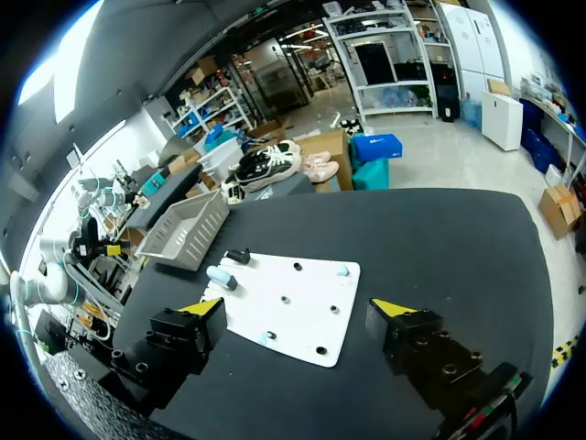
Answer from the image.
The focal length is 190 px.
The surface at (383, 263) and the surface at (154, 126): which one is nearer to the camera? Return JSON. -> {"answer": "surface at (383, 263)"}
The board near (311, 284) to the surface at (383, 263), how far, in cm? No need to be exact. Return JSON. -> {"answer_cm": 12}
What's the distance from my viewpoint to the surface at (411, 151), in cm? No need to be exact. Return JSON. -> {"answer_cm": 164}
How far into the scene is the board near (311, 284), counting from the camera, in cm? No need to be exact. Return JSON. -> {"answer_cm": 29}
